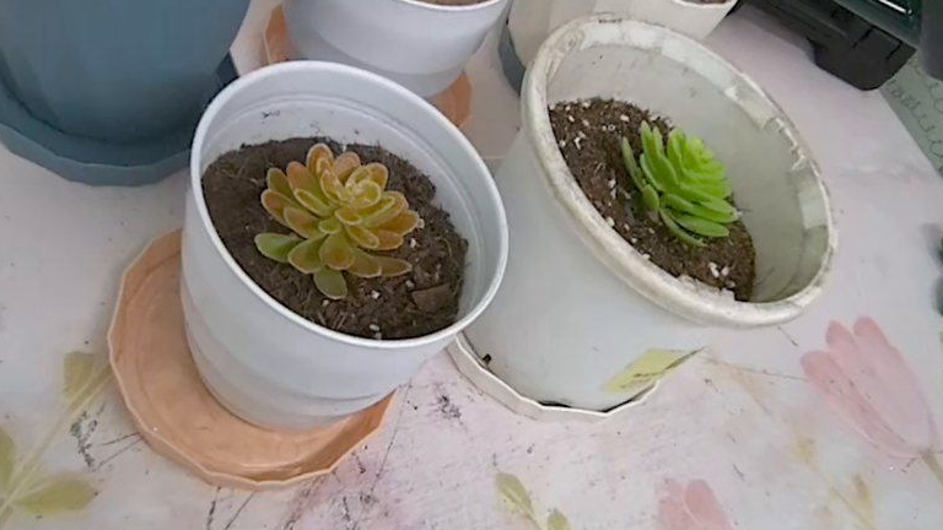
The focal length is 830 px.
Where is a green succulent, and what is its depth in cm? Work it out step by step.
Location: (677, 171)
Opposite edges: (654, 126), (708, 237)
Size in pixels = √((708 - 654)² + (237 - 126)²) = 123 px
True size ≈ 5.8 cm
Distance from the camera = focal length · true size / size in pixels = 830 · 5.8 / 123 = 39.1 cm
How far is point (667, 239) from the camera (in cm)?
40.2
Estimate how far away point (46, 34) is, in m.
0.356
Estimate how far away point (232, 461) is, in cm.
37.0
